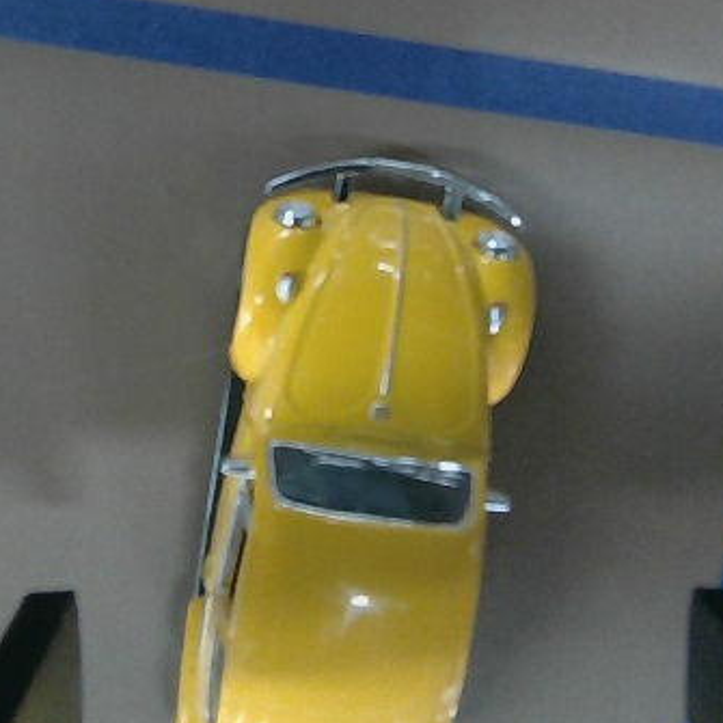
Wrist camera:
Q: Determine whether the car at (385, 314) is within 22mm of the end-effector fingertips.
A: No
